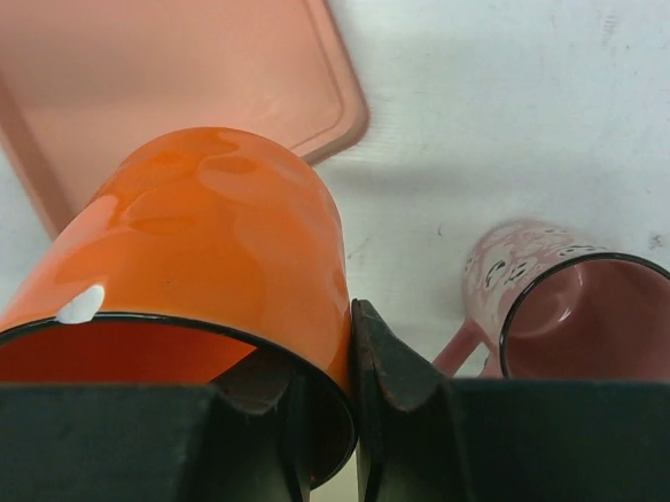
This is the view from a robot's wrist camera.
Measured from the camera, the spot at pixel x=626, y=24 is 10.8 inches away.
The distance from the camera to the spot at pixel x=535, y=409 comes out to 1.3 inches.
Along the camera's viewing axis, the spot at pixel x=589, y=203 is 11.7 inches out.
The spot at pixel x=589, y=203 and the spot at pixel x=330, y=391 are 10.6 inches apart.
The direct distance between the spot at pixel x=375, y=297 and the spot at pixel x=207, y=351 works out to 7.4 inches.
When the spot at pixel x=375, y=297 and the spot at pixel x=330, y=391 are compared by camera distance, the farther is the spot at pixel x=375, y=297.
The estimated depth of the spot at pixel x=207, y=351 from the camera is 5.9 inches.
